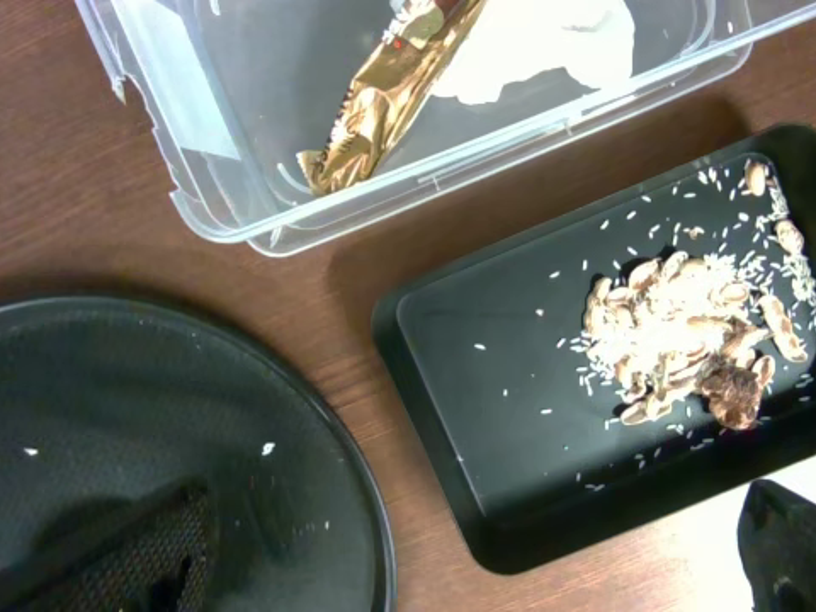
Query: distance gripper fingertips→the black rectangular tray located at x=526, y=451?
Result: ~26.9 centimetres
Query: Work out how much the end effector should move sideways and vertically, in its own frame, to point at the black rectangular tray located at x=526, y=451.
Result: 3.2 centimetres to the right / 16.2 centimetres down
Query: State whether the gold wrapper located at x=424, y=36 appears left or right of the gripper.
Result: left
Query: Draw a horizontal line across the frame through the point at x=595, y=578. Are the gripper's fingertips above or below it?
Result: above
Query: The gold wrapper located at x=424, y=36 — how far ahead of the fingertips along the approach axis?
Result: ~22.7 centimetres
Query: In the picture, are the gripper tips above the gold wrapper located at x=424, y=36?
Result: no
